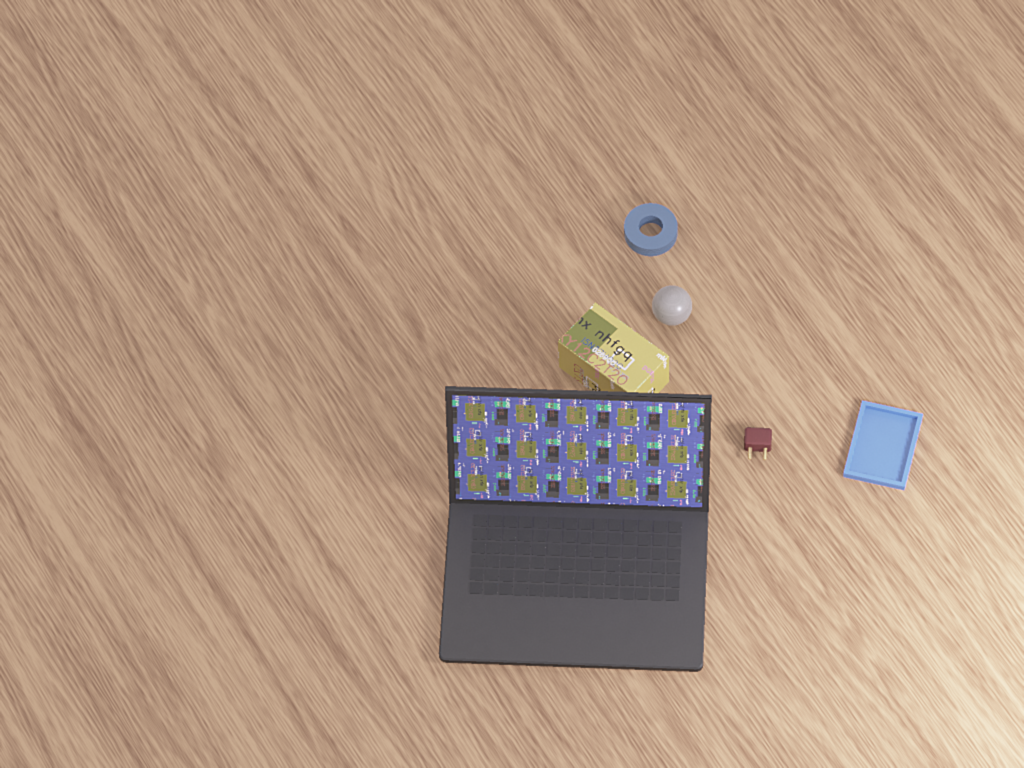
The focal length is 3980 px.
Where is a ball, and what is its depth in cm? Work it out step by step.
Position in the image: (672, 305)
Edge pixels: (672, 285), (672, 325)
Apparent span = 325 - 285 = 40 px
Physical span ≈ 5.2 cm
Distance = focal length × physical span / apparent span = 3980 × 5.2 / 40 = 517.4 cm
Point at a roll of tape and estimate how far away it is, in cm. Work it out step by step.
Position in the image: (650, 242)
Edge pixels: (624, 229), (677, 229)
Apparent span = 677 - 624 = 53 px
Physical span ≈ 7.0 cm
Distance = focal length × physical span / apparent span = 3980 × 7.0 / 53 = 525.7 cm
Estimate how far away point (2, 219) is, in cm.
529.1
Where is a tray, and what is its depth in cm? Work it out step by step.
Position in the image: (883, 445)
Edge pixels: (853, 438), (913, 453)
Apparent span = √((913 - 853)² + (453 - 438)²) = 62 px
Physical span ≈ 7.9 cm
Distance = focal length × physical span / apparent span = 3980 × 7.9 / 62 = 507.1 cm
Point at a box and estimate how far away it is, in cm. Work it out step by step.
Position in the image: (611, 355)
Edge pixels: (569, 329), (657, 392)
Apparent span = √((657 - 569)² + (392 - 329)²) = 108 px
Physical span ≈ 13.9 cm
Distance = focal length × physical span / apparent span = 3980 × 13.9 / 108 = 512.2 cm
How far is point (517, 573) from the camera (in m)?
5.001
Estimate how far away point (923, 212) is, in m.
5.249
